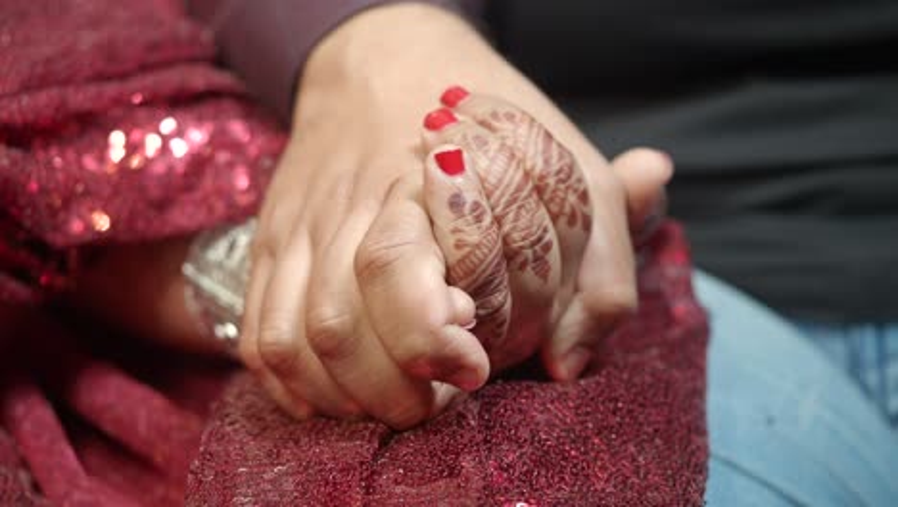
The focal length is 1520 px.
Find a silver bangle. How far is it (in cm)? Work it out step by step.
Position in the image: (219, 279)
Endpoints: (215, 338), (223, 227)
Size in the image = sqrt((223 - 215)^2 + (338 - 227)^2) = 111 px
Actual size ≈ 4.6 cm
Distance from the camera = focal length * actual size / size in the image = 1520 * 4.6 / 111 = 63.0 cm
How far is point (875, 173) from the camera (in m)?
0.76
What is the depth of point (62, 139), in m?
0.60
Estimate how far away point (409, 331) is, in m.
0.50
